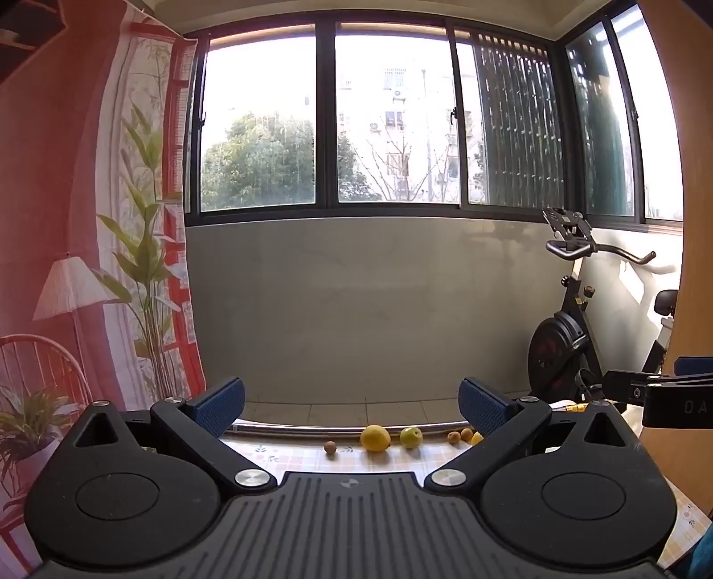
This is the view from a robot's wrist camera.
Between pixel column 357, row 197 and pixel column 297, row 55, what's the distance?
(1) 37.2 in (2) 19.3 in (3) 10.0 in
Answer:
1
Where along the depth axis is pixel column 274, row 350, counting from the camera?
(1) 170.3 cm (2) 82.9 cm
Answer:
1
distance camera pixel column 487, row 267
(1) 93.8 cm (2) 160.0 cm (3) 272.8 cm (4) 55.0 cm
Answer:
2
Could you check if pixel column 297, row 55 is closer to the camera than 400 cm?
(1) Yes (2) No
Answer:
1
